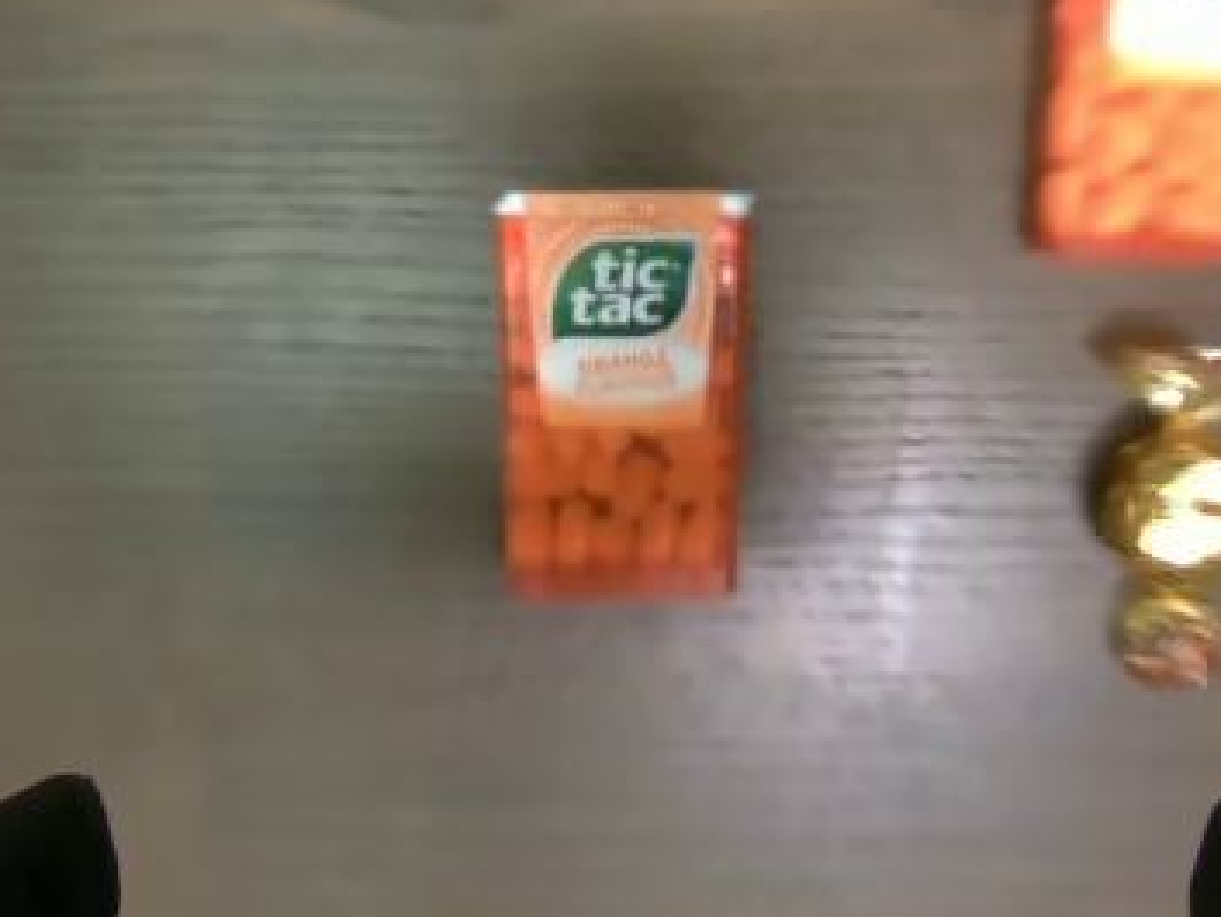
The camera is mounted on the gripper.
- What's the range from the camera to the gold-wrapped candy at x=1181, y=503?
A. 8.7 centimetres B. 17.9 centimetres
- B
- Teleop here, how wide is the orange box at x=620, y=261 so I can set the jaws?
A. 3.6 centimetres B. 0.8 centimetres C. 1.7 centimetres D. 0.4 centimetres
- A
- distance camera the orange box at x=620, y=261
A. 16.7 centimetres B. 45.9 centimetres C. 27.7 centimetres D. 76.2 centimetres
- A
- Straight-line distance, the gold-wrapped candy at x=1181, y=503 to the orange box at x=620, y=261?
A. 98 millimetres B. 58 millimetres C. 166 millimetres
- A
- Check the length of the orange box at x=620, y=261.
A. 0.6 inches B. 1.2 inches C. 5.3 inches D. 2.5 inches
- D
